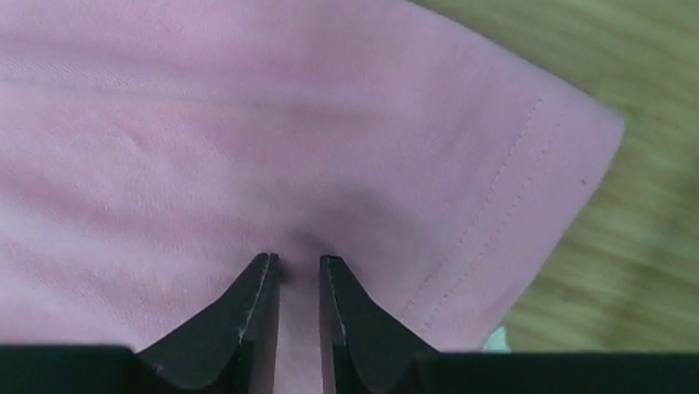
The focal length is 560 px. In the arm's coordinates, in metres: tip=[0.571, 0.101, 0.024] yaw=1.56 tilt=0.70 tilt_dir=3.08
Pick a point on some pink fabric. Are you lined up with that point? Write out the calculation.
Pink fabric: pixel (134, 71)
Where the gripper would land if it went straight down: (295, 258)
Offset right in the picture ≈ -0.042 m
Offset up in the picture ≈ 0.051 m
Picture right, in the arm's axes = (cos(yaw), sin(yaw)) = (cos(1.56), sin(1.56)) = (0.011, 1.000)
Picture up, in the arm's axes = (-sin(yaw), cos(yaw)) = (-1.000, 0.011)
Move = offset right × picture right + offset up × picture up = -0.042 × (0.011, 1.000) + 0.051 × (-1.000, 0.011) = (-0.051, -0.041) m
New position = tip + move = (0.571, 0.101) + (-0.051, -0.041) = (0.520, 0.060) m
Length of the move = √((-0.051)² + (-0.041)²) = 0.065 m
Lined up (within 0.02 m)? 0.065 ≥ 0.02, so no
